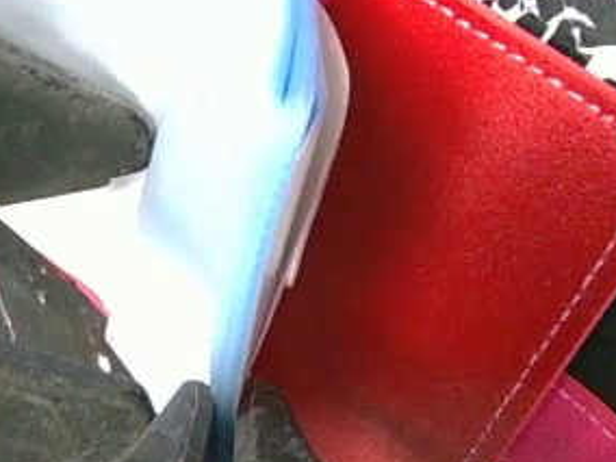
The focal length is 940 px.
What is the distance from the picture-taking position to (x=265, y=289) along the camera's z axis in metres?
0.146

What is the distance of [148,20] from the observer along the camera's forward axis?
16.2 cm

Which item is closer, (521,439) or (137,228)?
(521,439)

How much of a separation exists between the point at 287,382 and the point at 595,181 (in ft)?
0.235

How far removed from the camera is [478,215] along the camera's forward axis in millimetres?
140

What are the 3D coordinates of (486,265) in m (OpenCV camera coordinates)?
(0.027, 0.005, 0.141)

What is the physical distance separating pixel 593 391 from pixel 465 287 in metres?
0.024

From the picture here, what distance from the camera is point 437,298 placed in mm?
148

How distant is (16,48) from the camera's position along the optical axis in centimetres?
16.9

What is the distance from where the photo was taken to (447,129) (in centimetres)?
13.9

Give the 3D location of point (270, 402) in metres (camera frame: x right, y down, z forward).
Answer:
(-0.005, 0.024, 0.129)

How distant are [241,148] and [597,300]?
58 millimetres

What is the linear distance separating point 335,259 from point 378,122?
25 mm

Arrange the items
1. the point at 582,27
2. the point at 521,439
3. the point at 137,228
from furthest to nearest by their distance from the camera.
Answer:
the point at 137,228
the point at 521,439
the point at 582,27

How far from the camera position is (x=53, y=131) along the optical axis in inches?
6.80

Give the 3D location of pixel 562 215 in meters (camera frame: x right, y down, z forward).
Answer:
(0.035, -0.002, 0.132)

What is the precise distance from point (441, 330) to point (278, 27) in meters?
0.053

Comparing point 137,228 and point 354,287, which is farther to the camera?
point 137,228

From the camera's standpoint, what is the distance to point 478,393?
14.8 cm

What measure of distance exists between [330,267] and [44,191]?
60 mm

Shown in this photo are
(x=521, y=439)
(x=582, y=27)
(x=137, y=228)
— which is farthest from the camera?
(x=137, y=228)

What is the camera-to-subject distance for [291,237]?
5.88 inches
